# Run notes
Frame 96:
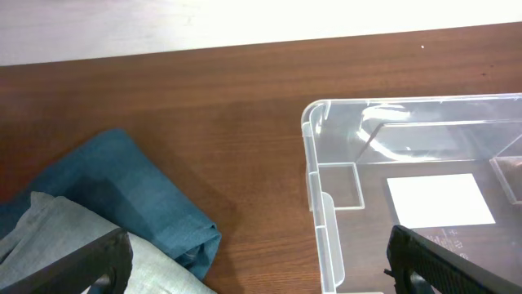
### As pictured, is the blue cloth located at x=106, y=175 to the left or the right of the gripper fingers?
Left

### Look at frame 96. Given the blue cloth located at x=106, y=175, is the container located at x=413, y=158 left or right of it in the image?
Right

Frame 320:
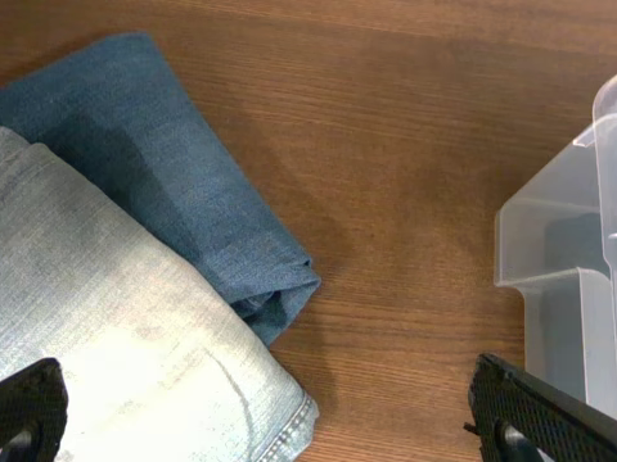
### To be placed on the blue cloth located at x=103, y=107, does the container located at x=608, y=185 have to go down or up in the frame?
Up

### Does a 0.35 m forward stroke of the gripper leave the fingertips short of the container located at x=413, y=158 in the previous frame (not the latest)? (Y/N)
N

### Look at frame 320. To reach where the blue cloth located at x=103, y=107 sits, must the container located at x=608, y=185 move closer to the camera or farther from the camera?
Farther

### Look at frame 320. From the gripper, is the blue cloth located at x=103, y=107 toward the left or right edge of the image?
Left

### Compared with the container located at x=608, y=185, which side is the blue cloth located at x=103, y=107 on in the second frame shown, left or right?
Left

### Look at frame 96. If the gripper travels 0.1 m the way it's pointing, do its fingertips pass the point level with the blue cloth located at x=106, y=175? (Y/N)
N

